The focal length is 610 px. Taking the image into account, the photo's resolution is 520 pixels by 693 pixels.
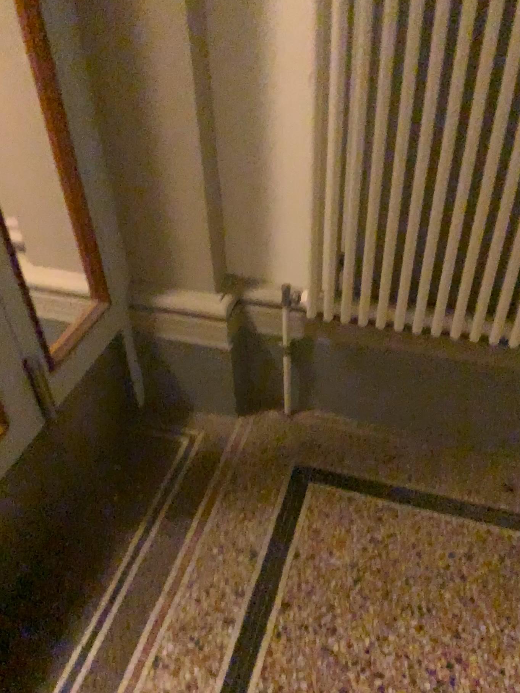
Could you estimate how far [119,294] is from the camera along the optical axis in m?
1.69

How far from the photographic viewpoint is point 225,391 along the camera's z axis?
6.17ft

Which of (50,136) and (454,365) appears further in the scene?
(454,365)

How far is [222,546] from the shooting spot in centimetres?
155

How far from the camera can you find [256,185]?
1588 mm

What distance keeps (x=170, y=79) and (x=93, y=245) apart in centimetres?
47

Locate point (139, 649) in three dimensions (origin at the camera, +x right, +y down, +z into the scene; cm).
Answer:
(-27, 67, 136)

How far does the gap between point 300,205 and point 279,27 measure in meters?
0.43

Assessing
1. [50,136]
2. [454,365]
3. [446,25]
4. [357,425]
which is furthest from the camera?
[357,425]

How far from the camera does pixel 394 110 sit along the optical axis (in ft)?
4.08

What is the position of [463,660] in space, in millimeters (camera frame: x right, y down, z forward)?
(442, 684, 1326)

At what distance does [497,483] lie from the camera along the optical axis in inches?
66.0

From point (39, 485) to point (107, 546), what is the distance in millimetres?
234

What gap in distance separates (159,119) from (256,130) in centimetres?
24

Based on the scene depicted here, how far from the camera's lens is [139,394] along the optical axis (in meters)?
1.96

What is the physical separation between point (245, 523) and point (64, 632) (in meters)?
0.49

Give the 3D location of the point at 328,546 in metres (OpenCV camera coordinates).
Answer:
(0.17, 0.51, 1.54)

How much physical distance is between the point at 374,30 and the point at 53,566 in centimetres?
141

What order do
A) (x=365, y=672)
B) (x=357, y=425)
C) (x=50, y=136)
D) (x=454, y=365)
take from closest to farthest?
(x=365, y=672) < (x=50, y=136) < (x=454, y=365) < (x=357, y=425)

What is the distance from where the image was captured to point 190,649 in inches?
53.4

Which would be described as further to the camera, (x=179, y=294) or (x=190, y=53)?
(x=179, y=294)

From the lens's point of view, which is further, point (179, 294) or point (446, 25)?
point (179, 294)

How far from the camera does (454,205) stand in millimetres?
1368
